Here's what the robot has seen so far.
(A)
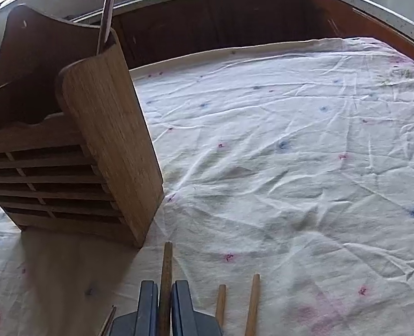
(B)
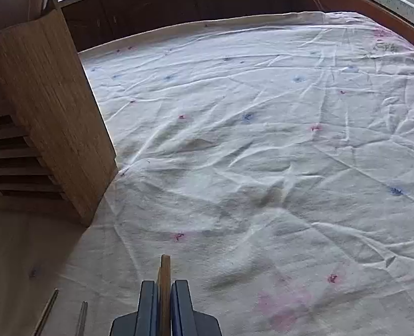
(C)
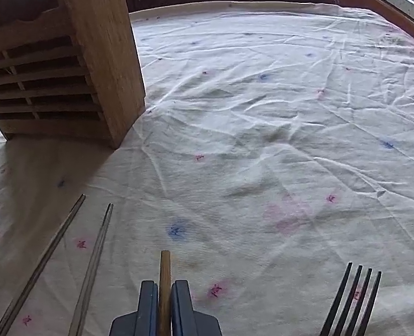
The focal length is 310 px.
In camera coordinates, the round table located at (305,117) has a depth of 9.5 inches.
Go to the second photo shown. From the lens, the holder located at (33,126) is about 5.8 inches away.
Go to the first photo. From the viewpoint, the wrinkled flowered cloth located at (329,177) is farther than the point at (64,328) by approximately 2.7 inches.
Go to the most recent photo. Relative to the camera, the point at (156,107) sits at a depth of 10.4 inches.
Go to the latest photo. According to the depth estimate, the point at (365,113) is 9.5 inches from the camera.
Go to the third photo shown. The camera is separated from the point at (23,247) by 6.7 inches.
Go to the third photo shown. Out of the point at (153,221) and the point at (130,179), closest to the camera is the point at (153,221).
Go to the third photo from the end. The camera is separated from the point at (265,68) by 16.5 inches.
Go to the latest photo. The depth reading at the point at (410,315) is 4.8 inches.
